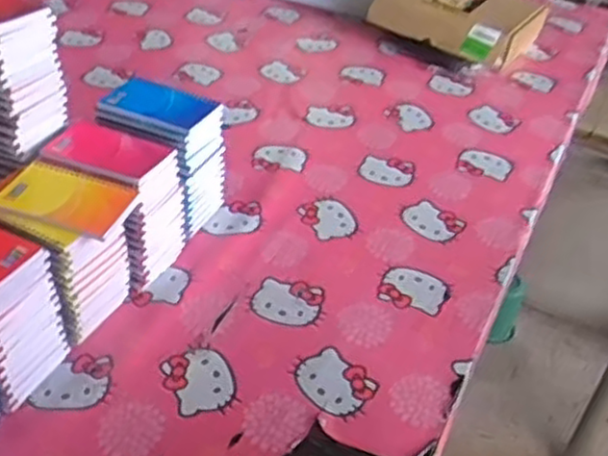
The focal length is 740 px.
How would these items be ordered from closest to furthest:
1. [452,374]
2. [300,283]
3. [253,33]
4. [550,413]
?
[452,374], [300,283], [253,33], [550,413]

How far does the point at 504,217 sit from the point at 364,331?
33.8 cm

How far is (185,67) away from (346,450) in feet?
2.779

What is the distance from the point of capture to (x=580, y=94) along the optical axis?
150.8cm

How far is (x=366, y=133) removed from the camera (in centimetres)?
120.7

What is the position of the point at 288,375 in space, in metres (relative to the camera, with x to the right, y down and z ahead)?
(-0.017, 0.158, 0.787)

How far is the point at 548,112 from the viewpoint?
1368mm

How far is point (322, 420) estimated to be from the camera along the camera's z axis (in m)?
0.738

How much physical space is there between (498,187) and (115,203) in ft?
2.031

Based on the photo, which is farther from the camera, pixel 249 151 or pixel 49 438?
pixel 249 151

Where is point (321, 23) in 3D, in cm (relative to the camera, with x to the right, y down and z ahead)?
(3.8, -43.4, 156.7)

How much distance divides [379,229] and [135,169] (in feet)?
1.130

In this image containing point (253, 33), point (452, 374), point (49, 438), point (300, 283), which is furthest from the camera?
point (253, 33)

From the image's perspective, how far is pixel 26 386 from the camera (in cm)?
72.1

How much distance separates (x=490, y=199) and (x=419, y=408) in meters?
0.439

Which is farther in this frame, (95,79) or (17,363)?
(95,79)

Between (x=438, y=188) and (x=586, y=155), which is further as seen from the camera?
(x=586, y=155)

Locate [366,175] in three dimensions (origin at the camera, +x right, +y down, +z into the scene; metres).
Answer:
(0.094, -0.079, 1.121)

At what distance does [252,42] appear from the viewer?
1.470 metres

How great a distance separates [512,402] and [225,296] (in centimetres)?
139.2

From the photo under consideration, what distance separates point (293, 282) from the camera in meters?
0.904

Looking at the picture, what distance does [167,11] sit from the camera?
60.33 inches

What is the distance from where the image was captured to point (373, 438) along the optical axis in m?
0.733
